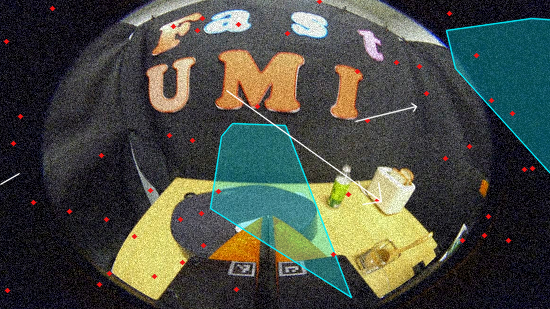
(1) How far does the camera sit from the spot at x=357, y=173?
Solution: Approx. 31.7 inches.
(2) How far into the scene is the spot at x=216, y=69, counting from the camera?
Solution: Approx. 20.8 inches.
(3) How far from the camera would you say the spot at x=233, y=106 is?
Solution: Approx. 24.1 inches.
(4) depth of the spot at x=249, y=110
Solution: Approx. 24.6 inches.
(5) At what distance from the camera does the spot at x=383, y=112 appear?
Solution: Approx. 25.9 inches.
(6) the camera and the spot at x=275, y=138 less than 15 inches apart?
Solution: No.
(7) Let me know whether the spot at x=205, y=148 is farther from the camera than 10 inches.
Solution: Yes.
